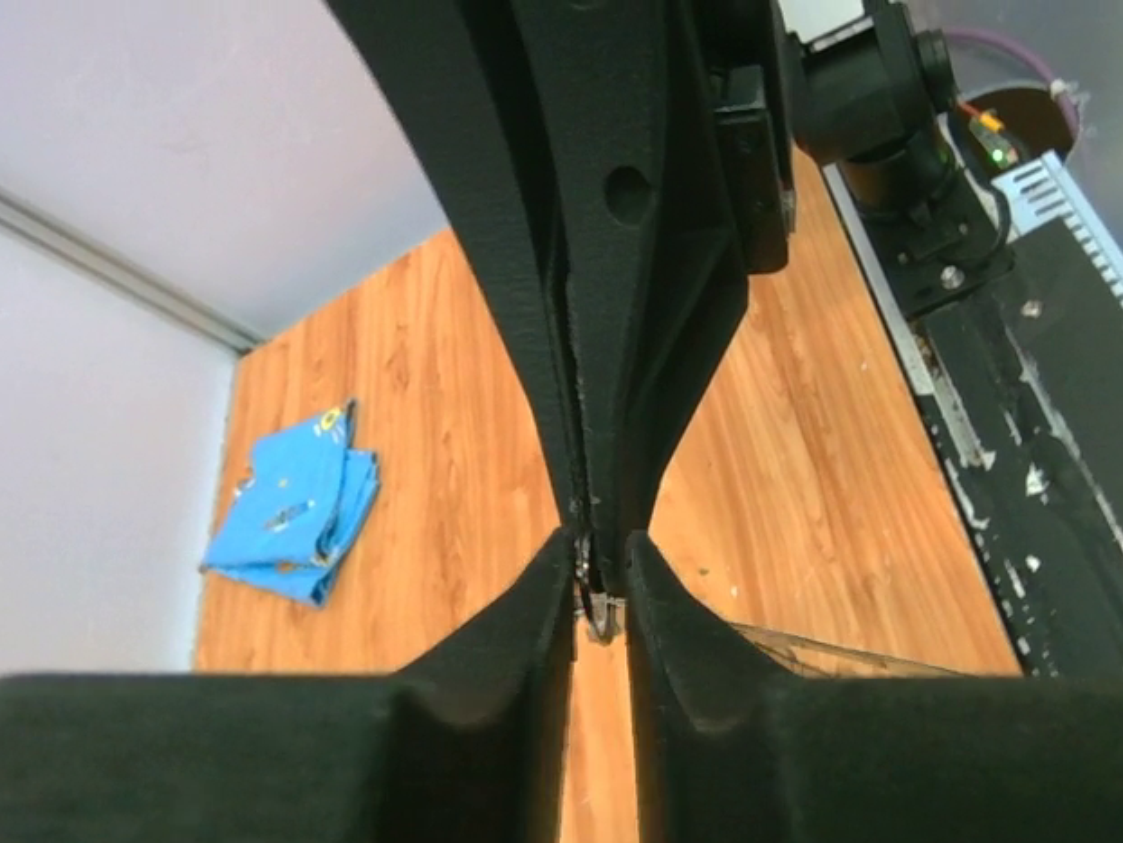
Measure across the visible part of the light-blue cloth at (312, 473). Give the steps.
Real size ~ 18.7 cm
Endpoints: (262, 587), (342, 407)
Apparent size = sqrt((342 - 262)**2 + (587 - 407)**2) = 197 px
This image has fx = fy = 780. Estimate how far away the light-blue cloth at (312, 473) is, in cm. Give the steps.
Depth = focal length * real size / apparent size = 780 * 18.7 / 197 = 74.0 cm
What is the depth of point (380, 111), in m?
0.763
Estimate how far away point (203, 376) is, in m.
0.943
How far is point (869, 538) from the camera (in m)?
0.450
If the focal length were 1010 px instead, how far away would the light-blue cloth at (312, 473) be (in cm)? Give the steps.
Depth = focal length * real size / apparent size = 1010 * 18.7 / 197 = 95.9 cm
